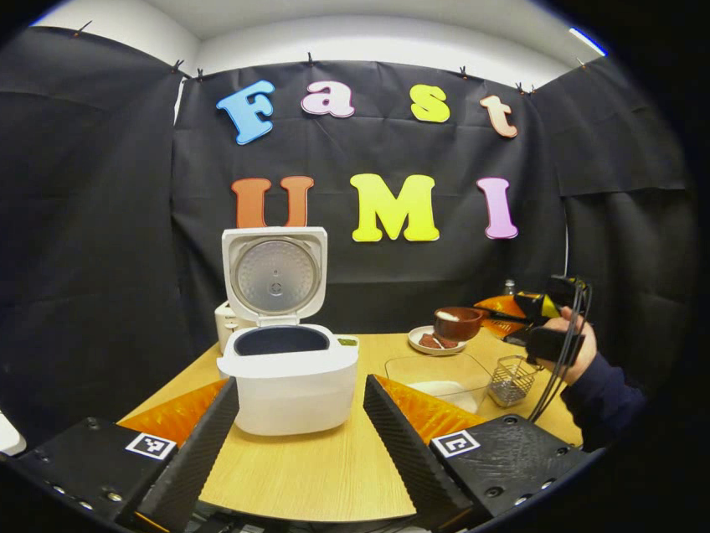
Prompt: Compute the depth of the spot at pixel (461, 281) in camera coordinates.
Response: 100.1 cm

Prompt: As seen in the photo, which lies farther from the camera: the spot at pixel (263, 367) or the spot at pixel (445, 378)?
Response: The spot at pixel (445, 378)

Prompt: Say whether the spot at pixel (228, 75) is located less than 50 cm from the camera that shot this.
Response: No

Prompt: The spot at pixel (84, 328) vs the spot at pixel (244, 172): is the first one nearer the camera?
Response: Yes

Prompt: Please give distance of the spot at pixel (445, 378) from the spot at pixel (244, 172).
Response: 101.8 cm

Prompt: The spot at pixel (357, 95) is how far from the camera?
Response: 91.0 cm

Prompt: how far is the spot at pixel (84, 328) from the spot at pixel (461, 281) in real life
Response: 134.9 cm

